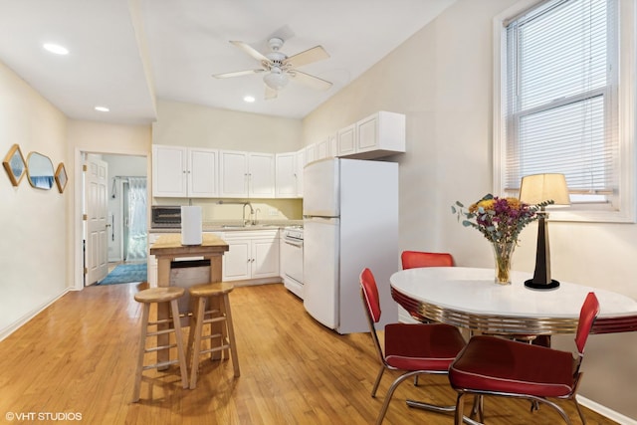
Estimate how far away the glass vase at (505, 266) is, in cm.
176.8
